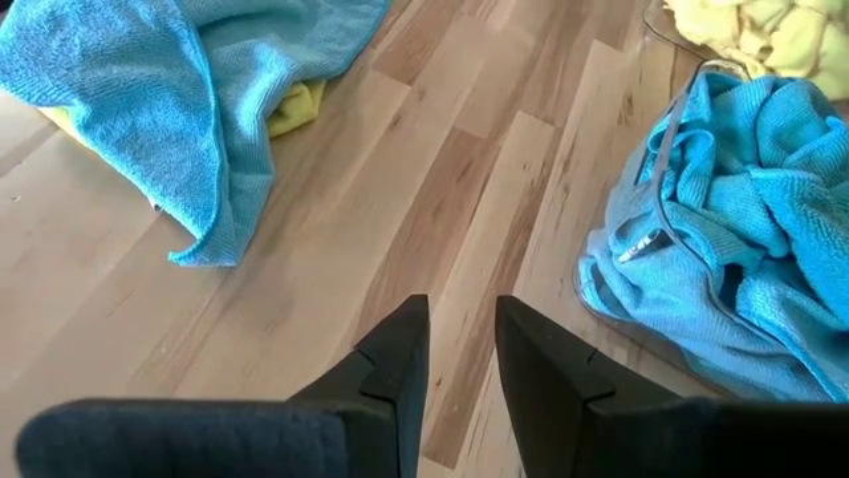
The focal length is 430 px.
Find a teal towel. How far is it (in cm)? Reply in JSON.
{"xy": [756, 179], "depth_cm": 22.7}
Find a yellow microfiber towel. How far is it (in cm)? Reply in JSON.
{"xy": [783, 35], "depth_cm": 41.4}
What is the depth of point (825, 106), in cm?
26.2
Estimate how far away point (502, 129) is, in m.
0.35
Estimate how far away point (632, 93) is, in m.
0.41
